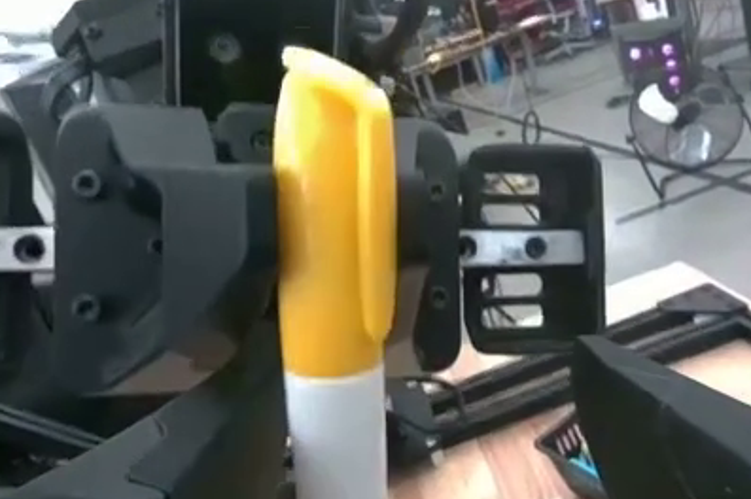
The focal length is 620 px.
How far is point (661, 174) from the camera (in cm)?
332.0
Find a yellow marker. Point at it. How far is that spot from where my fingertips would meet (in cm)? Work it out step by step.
Where the fingertips would meet: pixel (432, 354), depth: about 10.9 cm
Yellow marker: pixel (335, 146), depth: about 7.2 cm
Ahead = object depth - fingertip depth = 7.2 - 10.9 = -3.7 cm
Right of the fingertips: about -1.5 cm
Down from the fingertips: about -3.1 cm
Distance = sqrt(ahead^2 + right^2 + down^2) = sqrt((-3.7)^2 + (-1.5)^2 + (-3.1)^2) = 5.1 cm
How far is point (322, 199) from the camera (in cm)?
7.2
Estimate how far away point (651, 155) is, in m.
3.275
